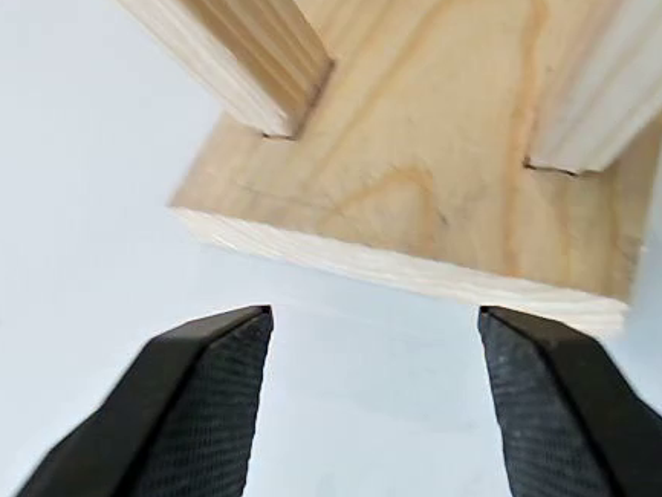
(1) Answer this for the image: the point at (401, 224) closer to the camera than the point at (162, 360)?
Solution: No.
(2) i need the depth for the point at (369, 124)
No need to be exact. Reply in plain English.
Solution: The depth is 16 cm.
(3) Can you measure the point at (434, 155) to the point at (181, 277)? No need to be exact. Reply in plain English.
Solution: roughly 10 cm
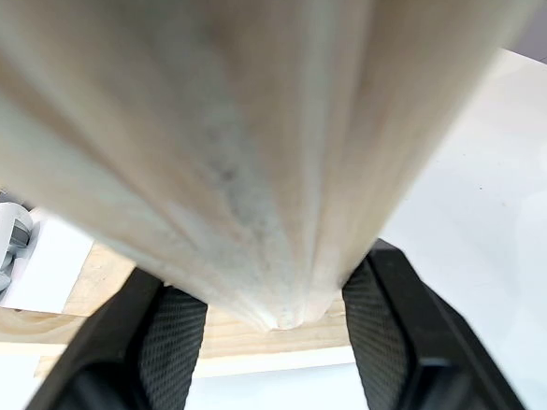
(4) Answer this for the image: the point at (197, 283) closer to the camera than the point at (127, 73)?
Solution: No.
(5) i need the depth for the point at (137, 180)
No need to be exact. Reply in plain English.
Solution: The depth is 5 cm.
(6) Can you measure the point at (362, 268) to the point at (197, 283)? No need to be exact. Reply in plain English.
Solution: roughly 4 cm
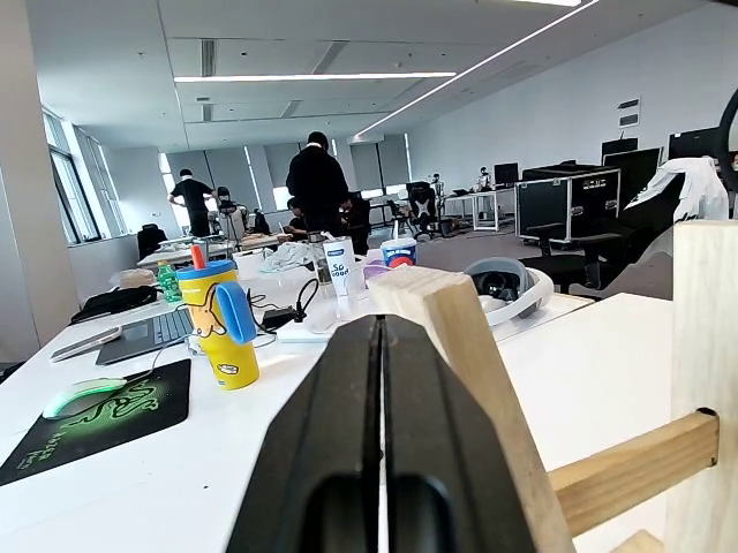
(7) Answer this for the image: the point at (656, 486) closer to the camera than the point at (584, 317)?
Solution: Yes.
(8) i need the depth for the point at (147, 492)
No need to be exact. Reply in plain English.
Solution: The depth is 38 cm.
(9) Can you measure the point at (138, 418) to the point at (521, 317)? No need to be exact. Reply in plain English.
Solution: roughly 68 cm
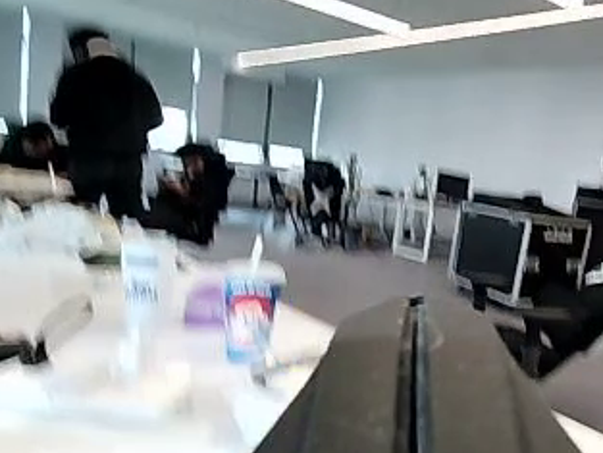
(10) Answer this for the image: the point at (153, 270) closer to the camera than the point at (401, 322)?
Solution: No.
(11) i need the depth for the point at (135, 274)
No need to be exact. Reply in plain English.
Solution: The depth is 104 cm.
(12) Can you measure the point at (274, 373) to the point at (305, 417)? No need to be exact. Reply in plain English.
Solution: roughly 72 cm
